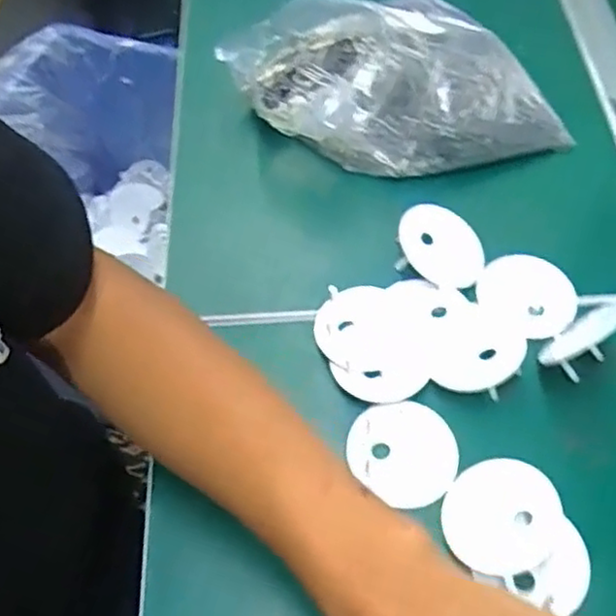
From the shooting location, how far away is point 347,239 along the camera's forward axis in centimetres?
49.2

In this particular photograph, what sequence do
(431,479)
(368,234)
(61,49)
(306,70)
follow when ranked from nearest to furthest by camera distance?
(431,479) → (368,234) → (306,70) → (61,49)

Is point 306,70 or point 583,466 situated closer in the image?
point 583,466

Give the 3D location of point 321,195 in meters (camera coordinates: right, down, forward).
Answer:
(0.010, -0.086, 0.526)

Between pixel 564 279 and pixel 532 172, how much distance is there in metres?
0.101

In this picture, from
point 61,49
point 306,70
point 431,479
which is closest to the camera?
point 431,479

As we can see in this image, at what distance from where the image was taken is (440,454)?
0.404m

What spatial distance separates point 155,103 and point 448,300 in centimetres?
59.8

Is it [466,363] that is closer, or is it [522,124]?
[466,363]

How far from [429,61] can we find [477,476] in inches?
12.92

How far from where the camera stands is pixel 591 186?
0.504 m

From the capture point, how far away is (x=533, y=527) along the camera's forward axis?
36.4cm

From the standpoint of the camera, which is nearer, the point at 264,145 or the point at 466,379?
the point at 466,379

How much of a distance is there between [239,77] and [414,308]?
0.238 meters

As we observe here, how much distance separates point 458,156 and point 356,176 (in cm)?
7.8

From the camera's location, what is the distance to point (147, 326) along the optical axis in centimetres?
34.2

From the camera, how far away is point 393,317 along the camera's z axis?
45.0 cm

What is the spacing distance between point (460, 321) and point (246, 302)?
0.141 meters

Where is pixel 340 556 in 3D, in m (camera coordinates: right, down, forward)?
(0.014, 0.103, 0.284)

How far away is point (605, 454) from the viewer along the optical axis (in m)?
0.420

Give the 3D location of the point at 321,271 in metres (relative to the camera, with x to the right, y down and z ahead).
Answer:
(0.009, -0.025, 0.476)

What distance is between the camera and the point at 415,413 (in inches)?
16.38

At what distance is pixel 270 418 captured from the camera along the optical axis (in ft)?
1.070
